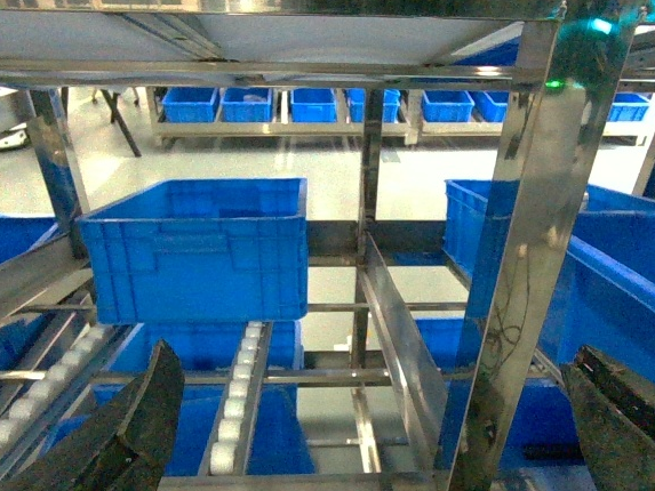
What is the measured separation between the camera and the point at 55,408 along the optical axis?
54.2 cm

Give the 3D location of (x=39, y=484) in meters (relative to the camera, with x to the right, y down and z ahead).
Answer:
(-0.040, 0.034, 0.064)

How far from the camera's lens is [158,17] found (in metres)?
0.25

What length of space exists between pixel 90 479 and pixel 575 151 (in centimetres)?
24.7

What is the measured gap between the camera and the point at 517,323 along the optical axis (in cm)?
28.5

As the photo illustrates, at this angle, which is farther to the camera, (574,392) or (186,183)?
(186,183)

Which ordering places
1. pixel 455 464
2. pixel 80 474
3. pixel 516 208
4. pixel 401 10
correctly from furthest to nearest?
pixel 455 464
pixel 516 208
pixel 401 10
pixel 80 474

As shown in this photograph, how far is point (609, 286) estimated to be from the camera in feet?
1.49

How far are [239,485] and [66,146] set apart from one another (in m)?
0.82

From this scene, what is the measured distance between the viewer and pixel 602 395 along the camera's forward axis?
3.32 inches

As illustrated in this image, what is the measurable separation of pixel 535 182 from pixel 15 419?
1.835ft

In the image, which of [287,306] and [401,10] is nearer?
[401,10]

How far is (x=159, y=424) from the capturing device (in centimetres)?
8.5

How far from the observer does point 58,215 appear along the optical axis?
1039 mm

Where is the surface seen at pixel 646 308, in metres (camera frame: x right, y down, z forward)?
(0.284, 0.057, 0.402)

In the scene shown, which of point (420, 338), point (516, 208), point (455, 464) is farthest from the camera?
point (420, 338)

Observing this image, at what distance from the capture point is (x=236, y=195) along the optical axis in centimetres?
105.5

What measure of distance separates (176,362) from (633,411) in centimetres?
8.6

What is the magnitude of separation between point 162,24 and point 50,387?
47.5cm

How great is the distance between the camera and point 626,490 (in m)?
0.08

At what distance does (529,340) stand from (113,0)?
291 mm

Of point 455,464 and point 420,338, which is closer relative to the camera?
point 455,464

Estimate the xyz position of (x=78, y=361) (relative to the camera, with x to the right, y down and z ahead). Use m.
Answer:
(-0.330, 0.154, 0.611)
